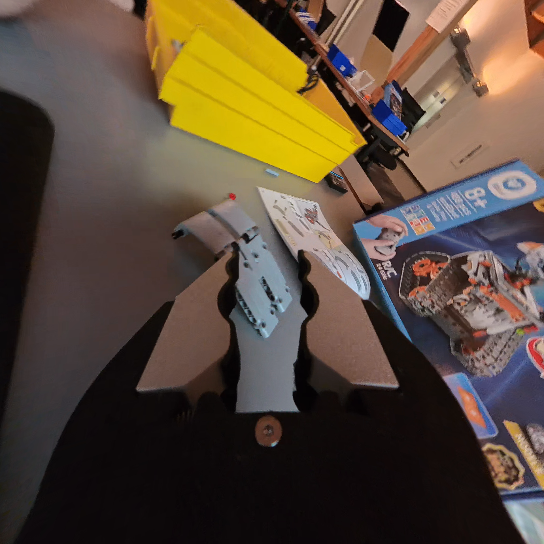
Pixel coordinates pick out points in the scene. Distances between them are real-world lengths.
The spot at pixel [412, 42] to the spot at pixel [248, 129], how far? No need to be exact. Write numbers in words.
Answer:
Six hundred seventy-four centimetres
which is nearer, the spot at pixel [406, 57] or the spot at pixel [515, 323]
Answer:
The spot at pixel [515, 323]
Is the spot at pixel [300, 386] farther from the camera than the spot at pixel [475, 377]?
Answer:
No
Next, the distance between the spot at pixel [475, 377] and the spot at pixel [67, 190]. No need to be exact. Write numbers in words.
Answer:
Thirty-nine centimetres
